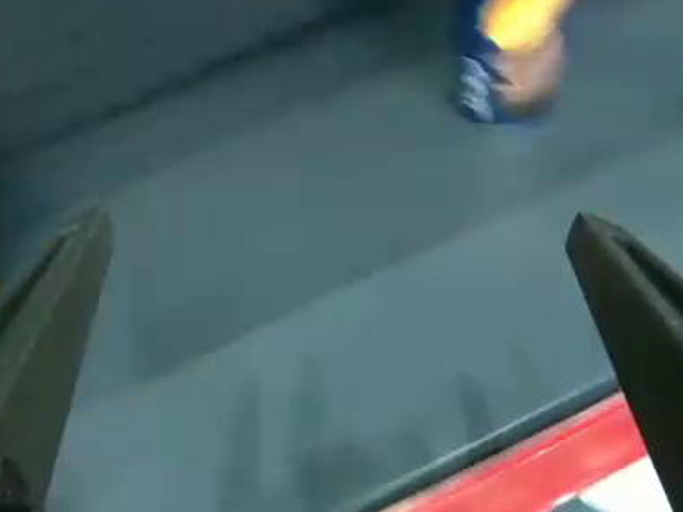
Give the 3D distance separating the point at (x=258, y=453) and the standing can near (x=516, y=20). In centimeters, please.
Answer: About 27.4 cm.
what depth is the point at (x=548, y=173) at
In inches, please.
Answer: About 15.0 in.
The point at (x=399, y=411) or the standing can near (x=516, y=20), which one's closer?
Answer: The point at (x=399, y=411).
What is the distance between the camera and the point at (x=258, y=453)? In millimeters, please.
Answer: About 285 mm.
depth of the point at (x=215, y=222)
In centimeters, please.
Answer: About 39.3 cm.
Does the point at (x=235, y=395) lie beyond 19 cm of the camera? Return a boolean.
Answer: True
